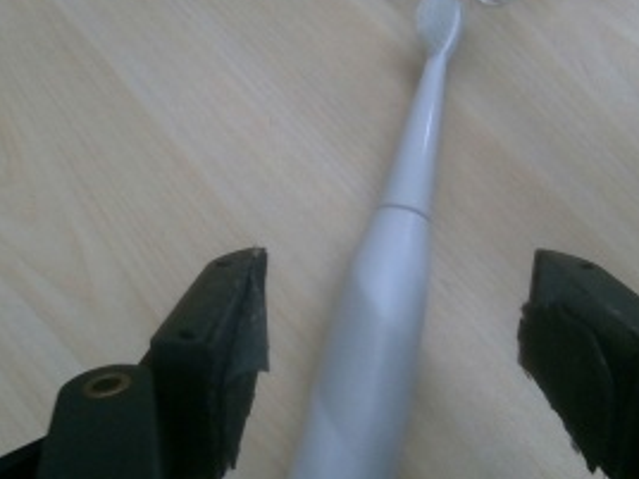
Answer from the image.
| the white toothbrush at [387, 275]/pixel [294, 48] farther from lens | Pixel [294, 48] |
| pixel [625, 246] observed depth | 0.158m |
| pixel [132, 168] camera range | 0.164m |
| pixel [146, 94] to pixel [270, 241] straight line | 0.066m |
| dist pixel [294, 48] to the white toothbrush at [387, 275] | 0.088m |
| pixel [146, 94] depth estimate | 0.173m |
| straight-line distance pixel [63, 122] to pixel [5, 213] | 0.033m |
